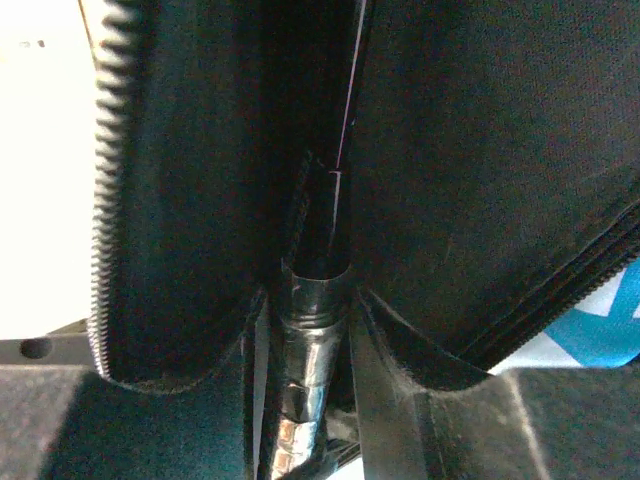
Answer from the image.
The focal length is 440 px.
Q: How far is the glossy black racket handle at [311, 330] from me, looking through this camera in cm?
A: The glossy black racket handle at [311, 330] sits about 13.2 centimetres away.
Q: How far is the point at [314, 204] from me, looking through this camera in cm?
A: The point at [314, 204] sits about 11.5 centimetres away.
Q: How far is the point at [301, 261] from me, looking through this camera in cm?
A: The point at [301, 261] sits about 12.2 centimetres away.
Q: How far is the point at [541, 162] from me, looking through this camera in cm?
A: The point at [541, 162] sits about 9.7 centimetres away.
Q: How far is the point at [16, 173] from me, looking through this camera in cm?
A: The point at [16, 173] sits about 59.1 centimetres away.
